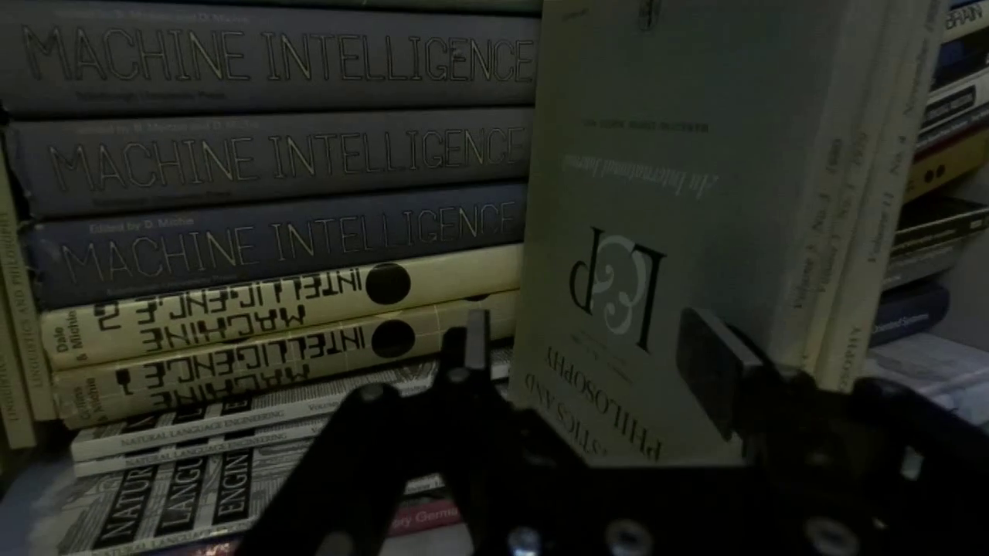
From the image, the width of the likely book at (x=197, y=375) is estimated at 1.1 inches.
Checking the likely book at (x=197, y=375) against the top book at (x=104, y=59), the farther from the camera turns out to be the likely book.
